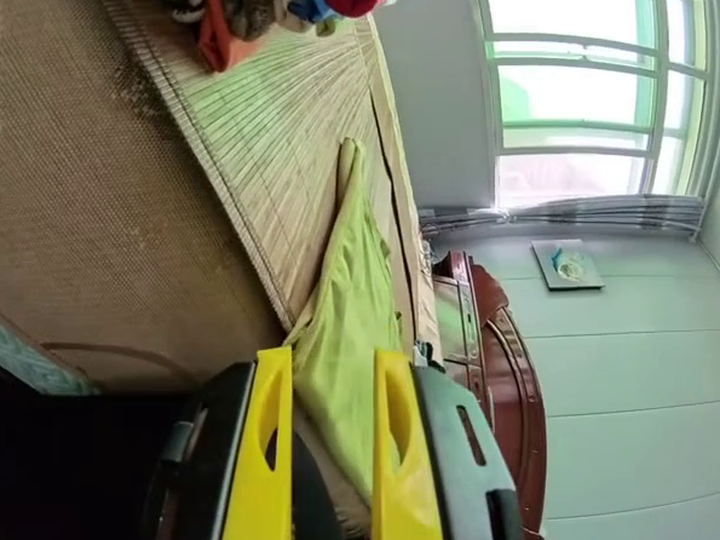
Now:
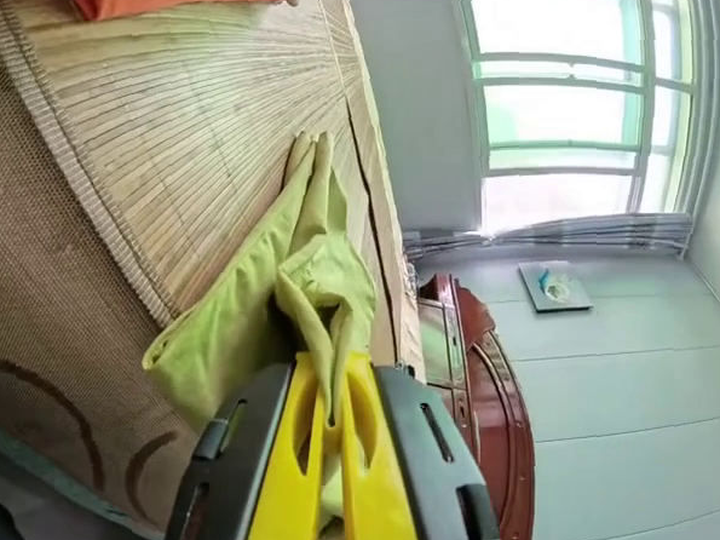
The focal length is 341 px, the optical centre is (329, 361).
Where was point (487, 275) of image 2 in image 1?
[500, 252]
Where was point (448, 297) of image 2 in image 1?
[462, 274]
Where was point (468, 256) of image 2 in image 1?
[482, 233]
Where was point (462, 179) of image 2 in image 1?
[476, 157]
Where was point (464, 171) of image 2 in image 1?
[477, 149]
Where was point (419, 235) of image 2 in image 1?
[433, 212]
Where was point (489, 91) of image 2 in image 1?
[503, 70]
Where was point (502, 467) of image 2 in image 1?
[515, 442]
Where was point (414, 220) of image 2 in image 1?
[428, 198]
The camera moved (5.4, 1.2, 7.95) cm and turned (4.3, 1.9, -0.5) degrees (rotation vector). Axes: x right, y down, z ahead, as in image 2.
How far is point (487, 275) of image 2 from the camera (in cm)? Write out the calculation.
In image 1: (500, 252)
Lens distortion: too large to triangulate
Estimated depth ≈ 300.7 cm
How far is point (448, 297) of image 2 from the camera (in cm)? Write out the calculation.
In image 1: (462, 274)
Lens distortion: too large to triangulate
Estimated depth ≈ 266.0 cm
